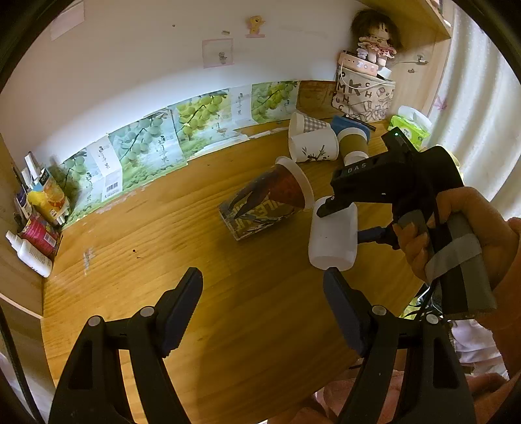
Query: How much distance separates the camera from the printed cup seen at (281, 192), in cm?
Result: 24.3cm
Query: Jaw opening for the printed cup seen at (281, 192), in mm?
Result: 62mm
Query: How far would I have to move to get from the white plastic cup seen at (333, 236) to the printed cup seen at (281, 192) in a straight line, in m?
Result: 0.083m
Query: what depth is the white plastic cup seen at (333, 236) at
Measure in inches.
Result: 8.9in
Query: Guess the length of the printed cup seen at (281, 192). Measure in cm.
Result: 11.4cm
